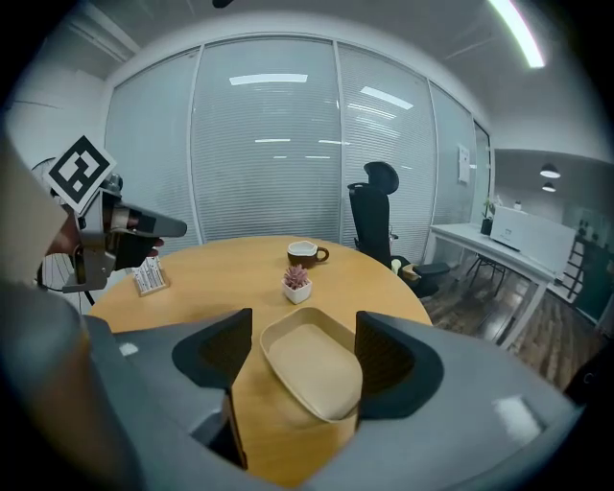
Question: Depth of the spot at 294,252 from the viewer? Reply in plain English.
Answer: Maybe 43.4 cm.

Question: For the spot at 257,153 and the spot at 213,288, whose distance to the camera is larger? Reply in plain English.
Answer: the spot at 257,153

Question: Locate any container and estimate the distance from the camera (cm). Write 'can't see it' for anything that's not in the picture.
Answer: 312,369, 16.0 cm

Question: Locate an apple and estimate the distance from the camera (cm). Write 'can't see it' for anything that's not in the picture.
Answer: can't see it

